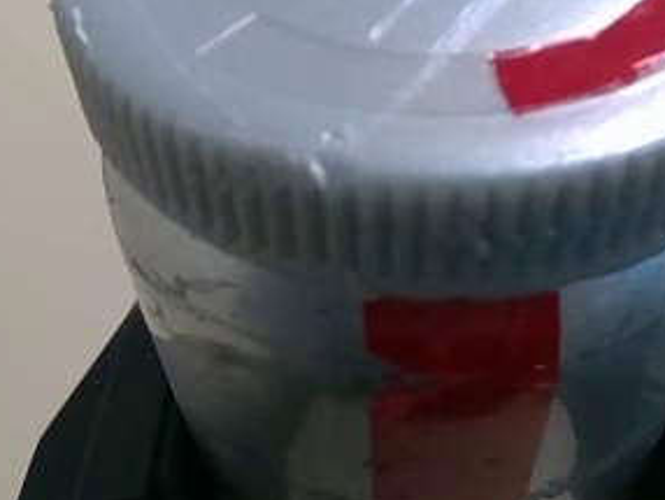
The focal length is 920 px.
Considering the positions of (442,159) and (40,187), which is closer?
(442,159)

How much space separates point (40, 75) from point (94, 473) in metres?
0.289

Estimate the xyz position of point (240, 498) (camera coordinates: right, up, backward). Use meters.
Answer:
(-0.009, -0.025, -0.091)

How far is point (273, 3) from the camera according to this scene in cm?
6.1

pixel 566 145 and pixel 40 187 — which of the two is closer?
pixel 566 145

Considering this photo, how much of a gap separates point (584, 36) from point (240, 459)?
0.048 meters

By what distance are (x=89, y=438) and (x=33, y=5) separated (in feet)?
1.065

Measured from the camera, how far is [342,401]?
70 mm

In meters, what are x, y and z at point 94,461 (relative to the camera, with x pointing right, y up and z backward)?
(-0.022, -0.019, -0.084)

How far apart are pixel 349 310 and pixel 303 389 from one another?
0.011 metres

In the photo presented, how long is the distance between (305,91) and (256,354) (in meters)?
0.022

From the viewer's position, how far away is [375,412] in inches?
2.76

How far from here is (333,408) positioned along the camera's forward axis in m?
0.071

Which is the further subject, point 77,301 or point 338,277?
point 77,301

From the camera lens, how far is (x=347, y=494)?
80 millimetres

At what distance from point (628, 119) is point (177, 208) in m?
0.029

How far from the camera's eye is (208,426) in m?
0.084

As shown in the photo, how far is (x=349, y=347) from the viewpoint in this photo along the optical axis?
0.065m

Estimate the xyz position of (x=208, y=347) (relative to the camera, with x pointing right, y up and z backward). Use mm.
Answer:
(-10, -8, -73)

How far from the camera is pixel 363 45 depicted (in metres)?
0.058

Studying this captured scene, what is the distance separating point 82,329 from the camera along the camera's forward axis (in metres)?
0.269
